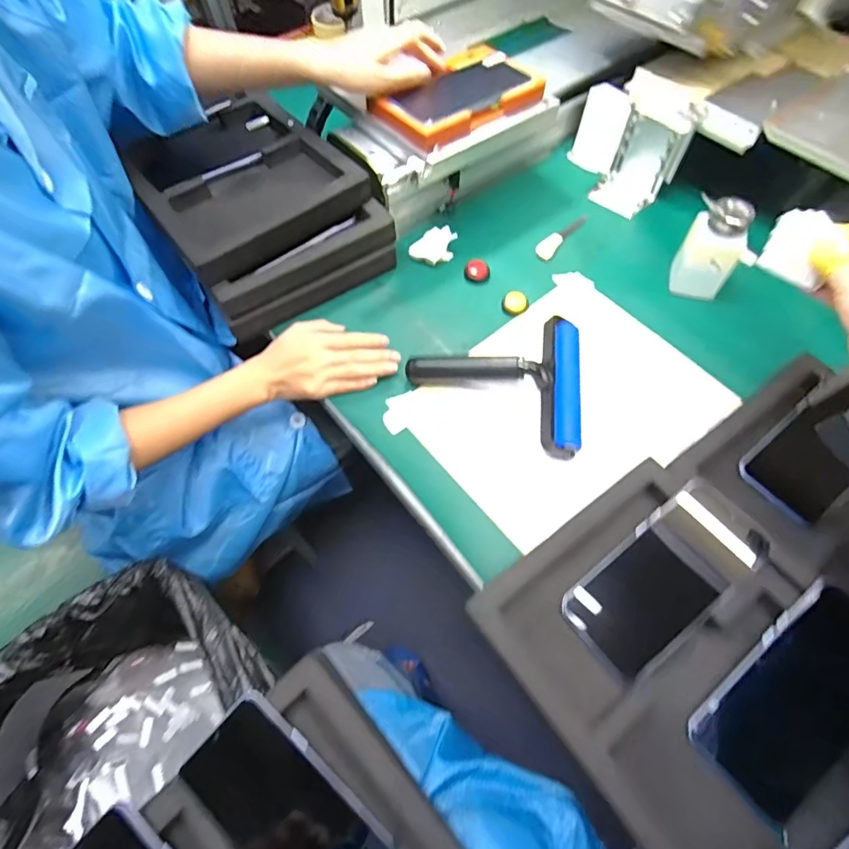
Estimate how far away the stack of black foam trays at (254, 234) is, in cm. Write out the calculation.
Edge pixels: (122, 112), (240, 344)
Actual size ≈ 32.5 cm
Size in pixels = √((240 − 122)² + (344 − 112)²) = 260 px
Focal length ≈ 470 px
Depth = focal length × actual size ÷ size in pixels = 470 × 32.5 ÷ 260 = 58.8 cm
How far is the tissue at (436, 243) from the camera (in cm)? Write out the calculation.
Edge pixels: (408, 253), (453, 253)
Actual size ≈ 5.8 cm
Size in pixels = 453 − 408 = 45 px
Depth = focal length × actual size ÷ size in pixels = 470 × 5.8 ÷ 45 = 60.6 cm
